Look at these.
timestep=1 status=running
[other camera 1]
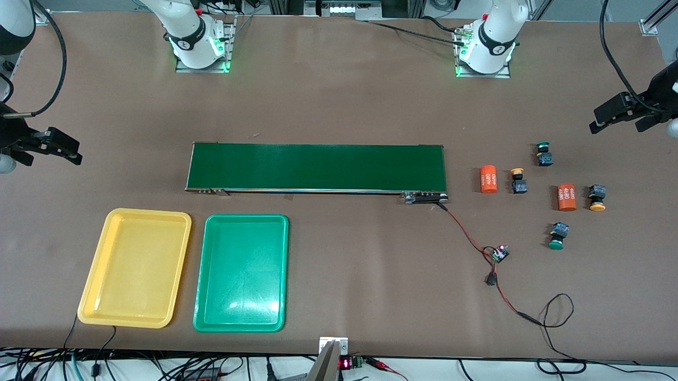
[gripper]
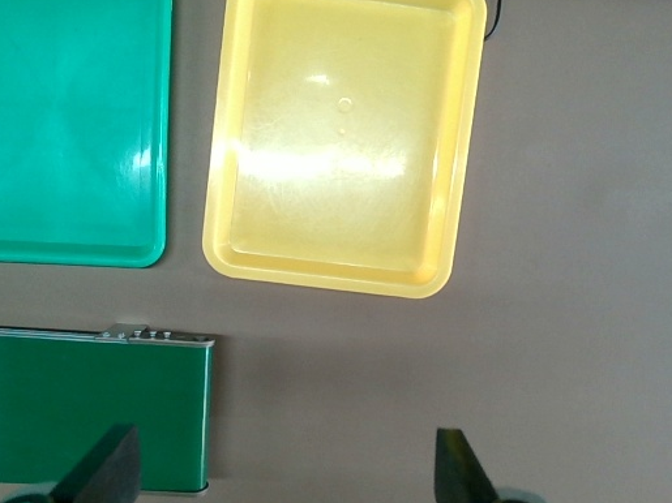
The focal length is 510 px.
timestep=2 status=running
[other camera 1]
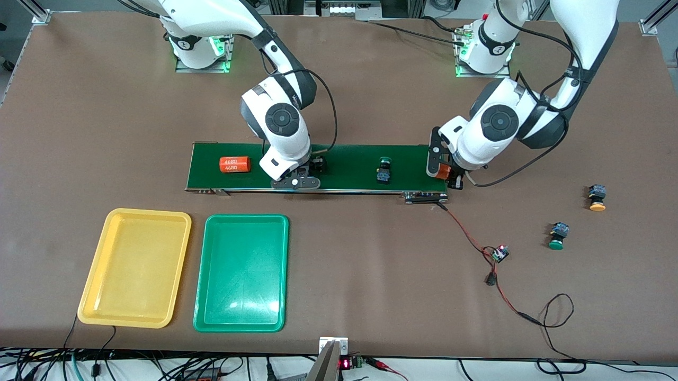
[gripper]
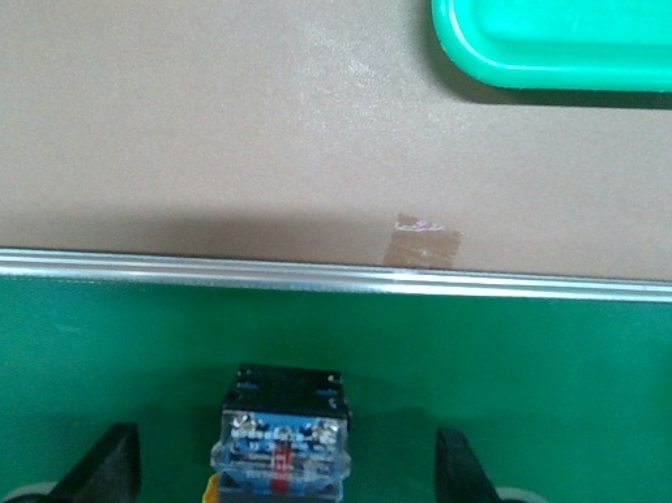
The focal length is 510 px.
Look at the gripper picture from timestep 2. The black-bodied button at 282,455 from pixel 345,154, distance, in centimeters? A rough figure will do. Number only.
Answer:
13
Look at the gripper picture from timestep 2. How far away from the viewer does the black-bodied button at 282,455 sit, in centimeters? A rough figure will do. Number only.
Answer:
13
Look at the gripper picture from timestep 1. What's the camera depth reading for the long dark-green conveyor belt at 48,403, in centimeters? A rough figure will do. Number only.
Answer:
49
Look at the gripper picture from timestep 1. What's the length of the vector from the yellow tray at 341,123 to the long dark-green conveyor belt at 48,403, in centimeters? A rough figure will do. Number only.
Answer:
41
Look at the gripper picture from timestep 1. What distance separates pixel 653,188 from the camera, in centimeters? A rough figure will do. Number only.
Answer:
57
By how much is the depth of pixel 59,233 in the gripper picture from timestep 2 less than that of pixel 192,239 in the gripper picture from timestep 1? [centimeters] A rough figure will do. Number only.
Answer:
33
